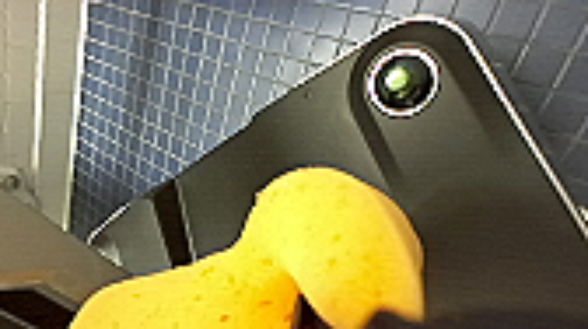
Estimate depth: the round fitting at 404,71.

Approximately 9.2 inches

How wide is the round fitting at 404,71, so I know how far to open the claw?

Approximately 2.0 inches

